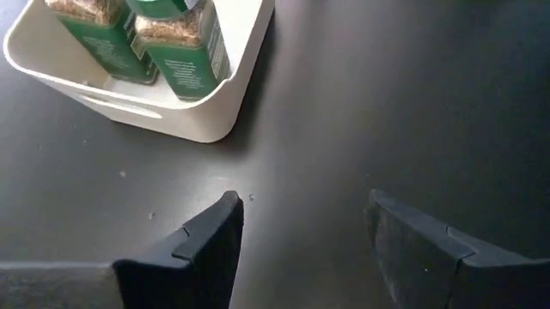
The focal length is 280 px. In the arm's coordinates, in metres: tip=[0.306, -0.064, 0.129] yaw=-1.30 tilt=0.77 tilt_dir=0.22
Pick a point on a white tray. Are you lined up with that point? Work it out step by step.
White tray: at (45, 52)
Where the gripper would land, going straight down: (284, 242)
Gap right in the picture ~ -0.166 m
Gap up in the picture ~ 0.113 m
Picture right, in the arm's axes = (cos(yaw), sin(yaw)) = (cos(-1.30), sin(-1.30)) = (0.267, -0.964)
Picture up, in the arm's axes = (-sin(yaw), cos(yaw)) = (0.964, 0.267)
Move = gap right * picture right + gap up * picture up = -0.166 * (0.267, -0.964) + 0.113 * (0.964, 0.267) = (0.065, 0.190) m
Target = tip + move = (0.306, -0.064) + (0.065, 0.190) = (0.371, 0.126) m
Distance to move = sqrt(0.065**2 + 0.190**2) = 0.201 m
Lined up (within 0.02 m)? 0.201 >= 0.02, so no
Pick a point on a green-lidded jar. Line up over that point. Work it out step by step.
Green-lidded jar: at (178, 30)
Where the gripper would land, going straight down: (284, 242)
Gap right in the picture ~ -0.068 m
Gap up in the picture ~ 0.108 m
Picture right, in the arm's axes = (cos(yaw), sin(yaw)) = (cos(-1.30), sin(-1.30)) = (0.267, -0.964)
Picture up, in the arm's axes = (-sin(yaw), cos(yaw)) = (0.964, 0.267)
Move = gap right * picture right + gap up * picture up = -0.068 * (0.267, -0.964) + 0.108 * (0.964, 0.267) = (0.086, 0.094) m
Target = tip + move = (0.306, -0.064) + (0.086, 0.094) = (0.392, 0.030) m
Distance to move = sqrt(0.086**2 + 0.094**2) = 0.127 m
Lined up to begin with (within 0.02 m)? 0.127 >= 0.02, so no
